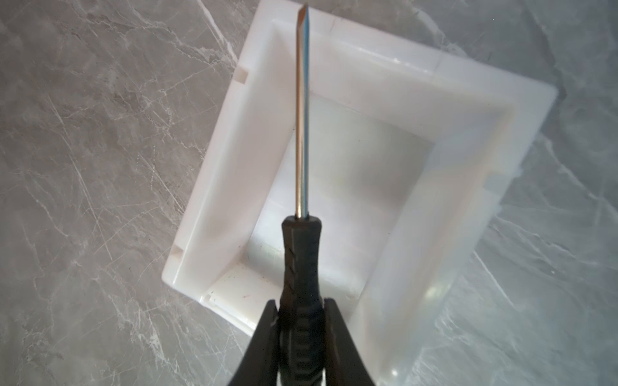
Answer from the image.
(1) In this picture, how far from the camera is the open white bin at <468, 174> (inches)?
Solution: ~3.4 in.
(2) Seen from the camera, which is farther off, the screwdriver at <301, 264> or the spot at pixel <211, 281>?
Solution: The spot at pixel <211, 281>.
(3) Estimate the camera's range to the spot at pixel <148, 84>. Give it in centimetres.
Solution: ~21.0 cm.
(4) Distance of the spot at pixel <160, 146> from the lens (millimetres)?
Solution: ~209 mm.
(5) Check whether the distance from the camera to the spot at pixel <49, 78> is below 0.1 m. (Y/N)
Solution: N.
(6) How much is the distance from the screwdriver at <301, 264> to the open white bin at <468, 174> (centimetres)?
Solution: ~7.3 cm.
